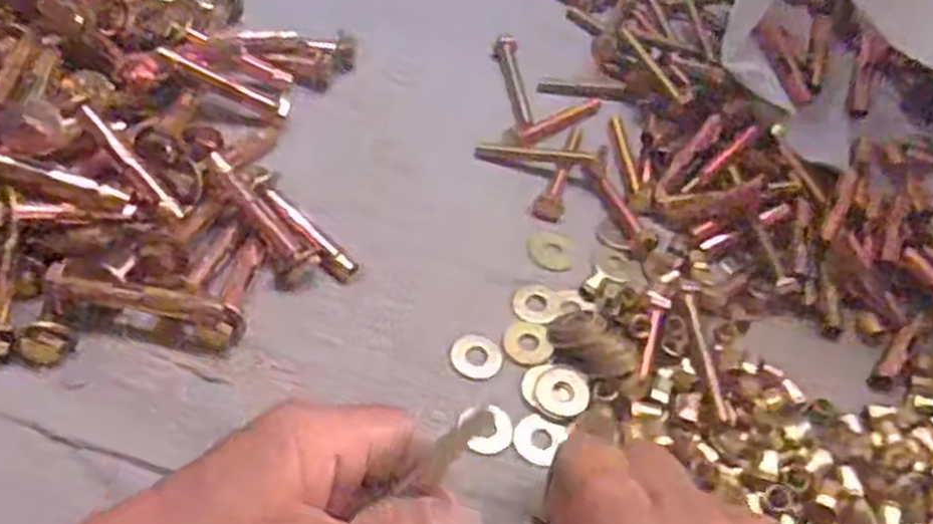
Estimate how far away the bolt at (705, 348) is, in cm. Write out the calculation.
Edge pixels: (682, 288), (728, 423)
True size ≈ 5.7 cm
Size in the image = √((728 − 682)² + (423 − 288)²) = 143 px
Focal length ≈ 790 px
Depth = focal length × true size / size in the image = 790 × 5.7 / 143 = 31.5 cm
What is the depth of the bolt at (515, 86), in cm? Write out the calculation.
Edge pixels: (501, 35), (522, 128)
True size ≈ 5.1 cm
Size in the image = √((522 − 501)² + (128 − 35)²) = 95 px
Depth = focal length × true size / size in the image = 790 × 5.1 / 95 = 42.4 cm
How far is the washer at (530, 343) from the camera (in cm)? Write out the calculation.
Edge pixels: (501, 347), (553, 347)
True size ≈ 2.1 cm
Size in the image = 553 − 501 = 52 px
Depth = focal length × true size / size in the image = 790 × 2.1 / 52 = 31.9 cm
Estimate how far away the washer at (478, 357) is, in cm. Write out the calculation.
Edge pixels: (448, 357), (503, 357)
True size ≈ 2.2 cm
Size in the image = 503 − 448 = 55 px
Depth = focal length × true size / size in the image = 790 × 2.2 / 55 = 31.6 cm
